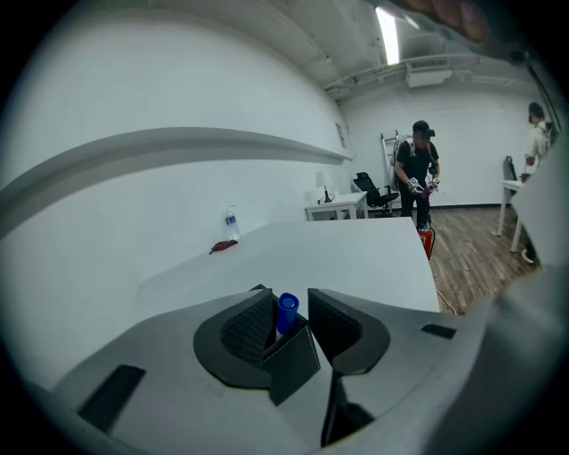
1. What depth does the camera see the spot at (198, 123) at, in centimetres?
Approximately 48.6 centimetres
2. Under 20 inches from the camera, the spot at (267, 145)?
No
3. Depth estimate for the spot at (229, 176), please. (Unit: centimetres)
Approximately 77.5 centimetres
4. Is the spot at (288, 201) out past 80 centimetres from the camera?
Yes
